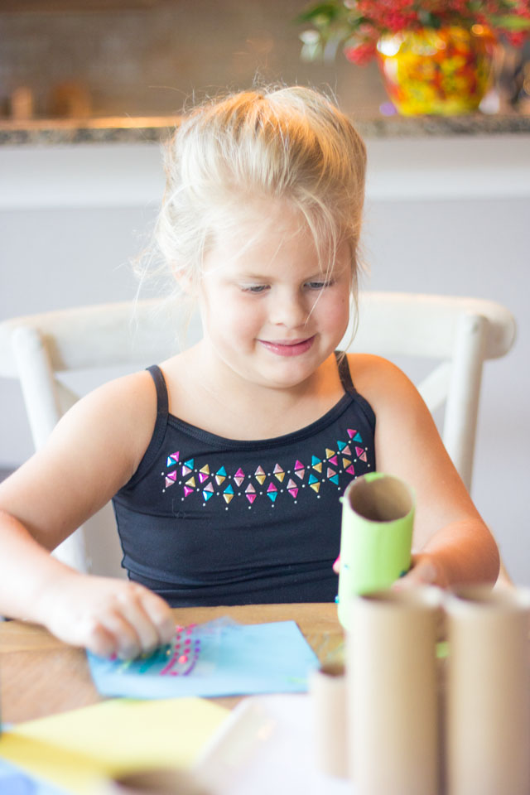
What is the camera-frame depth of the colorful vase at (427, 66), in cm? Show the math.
Edges: (377, 61), (492, 61)
True size parallel to the image plane: about 21.4 cm
Apparent size = 492 - 377 = 115 px
Focal length: about 860 px
Depth = focal length * true size / apparent size = 860 * 21.4 / 115 = 160.0 cm
